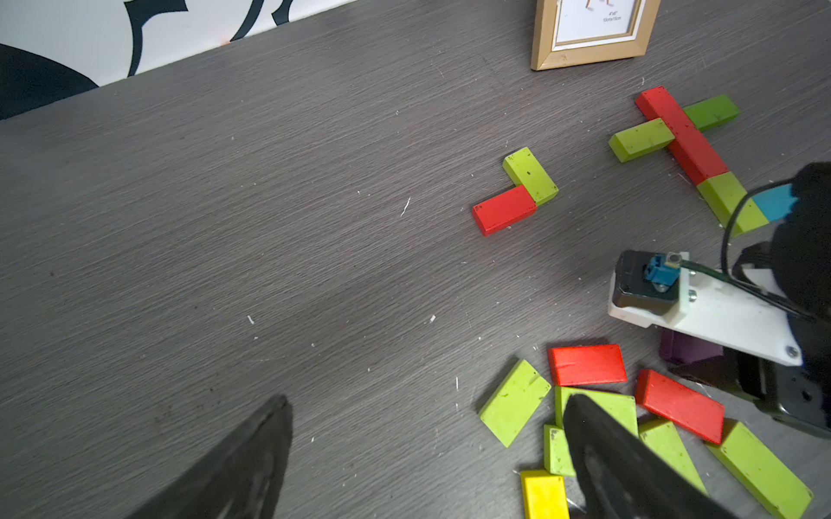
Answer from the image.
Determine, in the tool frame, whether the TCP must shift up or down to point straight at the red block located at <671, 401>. Down.
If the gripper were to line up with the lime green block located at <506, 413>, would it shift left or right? Right.
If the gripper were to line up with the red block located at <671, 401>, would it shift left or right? Right.
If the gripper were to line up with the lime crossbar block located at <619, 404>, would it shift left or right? Right.
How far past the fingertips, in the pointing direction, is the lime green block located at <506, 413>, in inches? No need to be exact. 4 inches.
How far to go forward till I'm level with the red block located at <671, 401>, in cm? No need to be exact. 10 centimeters.
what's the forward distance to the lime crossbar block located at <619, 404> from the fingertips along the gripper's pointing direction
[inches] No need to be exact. 4 inches.
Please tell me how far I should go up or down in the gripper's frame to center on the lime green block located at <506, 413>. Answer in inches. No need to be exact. 5 inches down.
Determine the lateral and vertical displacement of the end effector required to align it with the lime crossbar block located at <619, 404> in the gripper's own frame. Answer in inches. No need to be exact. 6 inches to the right, then 5 inches down.
